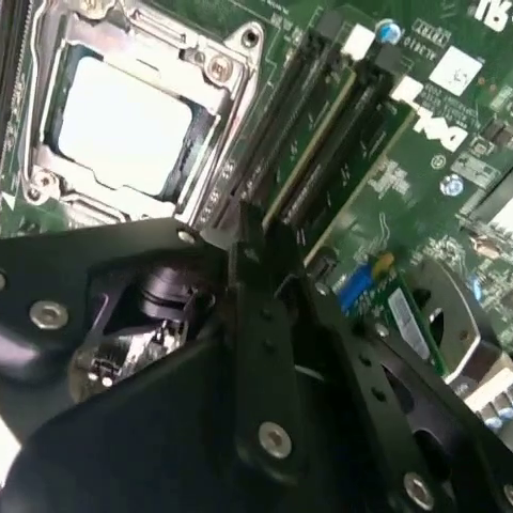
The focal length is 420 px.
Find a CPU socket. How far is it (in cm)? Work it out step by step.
Position in the image: (142, 98)
Endpoints: (34, 99), (237, 130)
Apparent span = sqrt((237 - 34)^2 + (130 - 99)^2) = 205 px
Actual span: about 7.6 cm
Depth = focal length * actual span / apparent span = 420 * 7.6 / 205 = 15.6 cm
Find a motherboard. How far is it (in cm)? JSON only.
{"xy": [399, 128], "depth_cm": 12.3}
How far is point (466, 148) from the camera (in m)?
0.154
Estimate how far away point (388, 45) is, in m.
0.125
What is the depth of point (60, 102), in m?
0.153
